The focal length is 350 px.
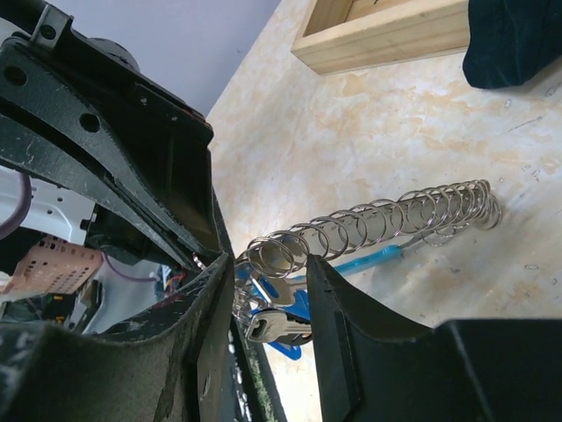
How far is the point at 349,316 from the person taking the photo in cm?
7.6

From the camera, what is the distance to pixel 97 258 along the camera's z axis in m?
0.889

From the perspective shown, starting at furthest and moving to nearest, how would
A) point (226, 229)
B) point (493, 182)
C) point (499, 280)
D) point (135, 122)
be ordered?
1. point (226, 229)
2. point (493, 182)
3. point (499, 280)
4. point (135, 122)

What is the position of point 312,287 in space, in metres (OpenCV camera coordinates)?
(0.011, 0.025, 0.119)

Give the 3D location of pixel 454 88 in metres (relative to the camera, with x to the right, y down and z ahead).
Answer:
(0.139, -0.100, 0.273)

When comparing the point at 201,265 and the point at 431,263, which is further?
the point at 431,263

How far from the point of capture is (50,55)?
152 millimetres

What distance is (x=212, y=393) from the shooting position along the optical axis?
95mm

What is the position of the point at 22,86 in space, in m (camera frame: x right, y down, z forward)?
(-0.107, -0.053, 0.141)

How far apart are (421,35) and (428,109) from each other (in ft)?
0.194

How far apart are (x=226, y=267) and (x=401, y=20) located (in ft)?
0.828

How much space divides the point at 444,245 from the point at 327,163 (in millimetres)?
156

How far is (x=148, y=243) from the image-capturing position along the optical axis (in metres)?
0.468

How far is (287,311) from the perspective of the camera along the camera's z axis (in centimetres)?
17.6

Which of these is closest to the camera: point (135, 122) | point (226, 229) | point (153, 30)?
point (135, 122)

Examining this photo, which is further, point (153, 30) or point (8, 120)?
point (153, 30)

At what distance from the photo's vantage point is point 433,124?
10.89 inches

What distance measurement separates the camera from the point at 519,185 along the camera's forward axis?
21.4cm

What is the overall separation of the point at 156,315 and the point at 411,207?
0.482 feet

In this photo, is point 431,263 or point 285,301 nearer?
point 285,301

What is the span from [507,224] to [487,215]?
0.50 inches

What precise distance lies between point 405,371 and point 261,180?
1.345 feet

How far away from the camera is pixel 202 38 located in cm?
63.5
